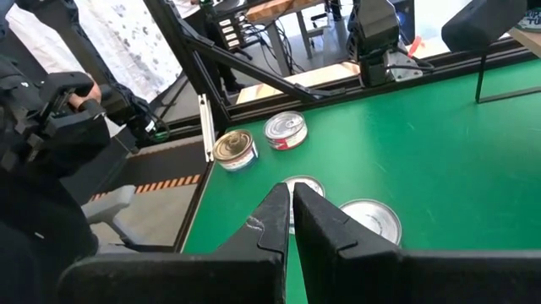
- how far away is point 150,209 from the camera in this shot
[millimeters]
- Roughly 1781 mm from the viewpoint.
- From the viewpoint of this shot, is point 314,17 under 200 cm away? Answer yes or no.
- No
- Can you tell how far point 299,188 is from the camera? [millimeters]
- Approximately 98 mm.
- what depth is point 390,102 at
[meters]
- Roughly 0.532 m.
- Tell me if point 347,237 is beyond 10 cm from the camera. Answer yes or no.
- No
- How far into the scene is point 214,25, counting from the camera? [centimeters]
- I'd say 162.0 cm.
